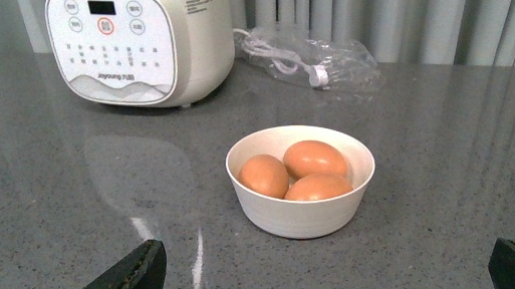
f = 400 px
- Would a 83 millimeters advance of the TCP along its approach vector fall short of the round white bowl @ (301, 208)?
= Yes
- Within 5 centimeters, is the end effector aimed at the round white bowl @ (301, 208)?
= No
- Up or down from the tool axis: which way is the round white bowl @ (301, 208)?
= Down
